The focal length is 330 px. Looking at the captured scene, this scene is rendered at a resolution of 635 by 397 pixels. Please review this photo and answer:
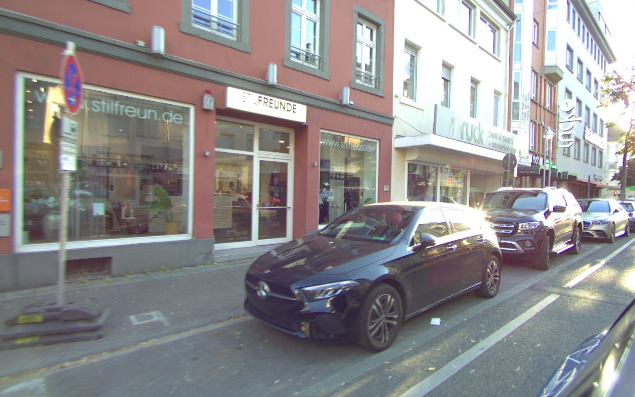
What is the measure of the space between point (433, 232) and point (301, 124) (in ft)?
15.3

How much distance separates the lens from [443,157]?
11.5 metres

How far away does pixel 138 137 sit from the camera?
992cm

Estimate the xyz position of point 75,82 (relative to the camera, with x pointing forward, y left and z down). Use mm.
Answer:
(3506, 2540, -1157)

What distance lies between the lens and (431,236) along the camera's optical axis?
457 cm

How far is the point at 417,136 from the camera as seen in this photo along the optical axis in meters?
9.85

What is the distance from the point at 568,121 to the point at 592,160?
8573 millimetres

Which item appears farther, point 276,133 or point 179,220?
point 276,133

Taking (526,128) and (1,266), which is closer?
(1,266)

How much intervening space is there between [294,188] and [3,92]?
5676 mm

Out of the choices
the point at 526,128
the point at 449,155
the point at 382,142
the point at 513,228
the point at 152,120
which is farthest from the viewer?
the point at 526,128

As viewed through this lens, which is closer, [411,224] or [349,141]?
[411,224]

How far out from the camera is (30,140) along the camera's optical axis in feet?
27.2

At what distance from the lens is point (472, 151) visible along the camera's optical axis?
11405 millimetres

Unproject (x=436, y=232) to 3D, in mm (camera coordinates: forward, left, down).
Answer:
(4415, -1661, 494)

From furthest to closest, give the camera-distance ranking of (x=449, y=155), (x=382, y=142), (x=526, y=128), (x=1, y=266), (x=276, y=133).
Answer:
(x=526, y=128)
(x=449, y=155)
(x=382, y=142)
(x=276, y=133)
(x=1, y=266)

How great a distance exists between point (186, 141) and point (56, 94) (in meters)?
2.28

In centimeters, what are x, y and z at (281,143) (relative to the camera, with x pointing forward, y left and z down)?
(1118, 109, -169)

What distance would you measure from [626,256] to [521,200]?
2.68m

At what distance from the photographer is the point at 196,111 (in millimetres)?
6330

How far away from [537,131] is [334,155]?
1600 cm

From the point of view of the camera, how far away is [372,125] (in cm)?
967

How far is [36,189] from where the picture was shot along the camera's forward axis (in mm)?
8367
